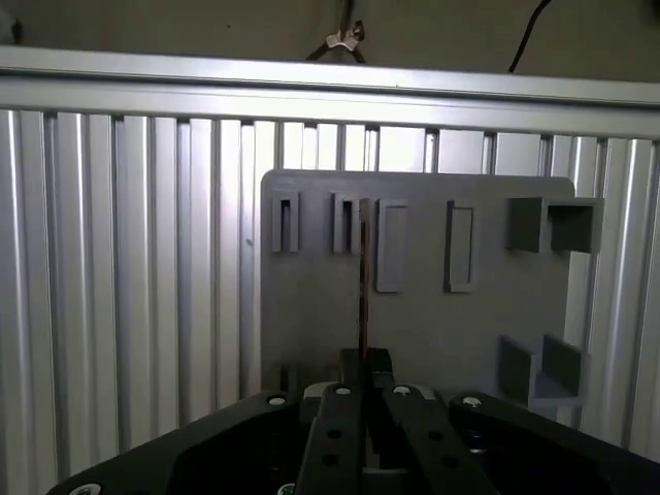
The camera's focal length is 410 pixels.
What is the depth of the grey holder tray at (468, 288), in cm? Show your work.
Real size ≈ 20.5 cm
Opposite edges: (262, 282), (566, 293)
Size in pixels = √((566 - 262)² + (293 - 282)²) = 304 px
Distance from the camera = focal length · real size / size in pixels = 410 · 20.5 / 304 = 27.6 cm
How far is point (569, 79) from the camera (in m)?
0.267
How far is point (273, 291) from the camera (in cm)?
25.9
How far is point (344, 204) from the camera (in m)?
0.241
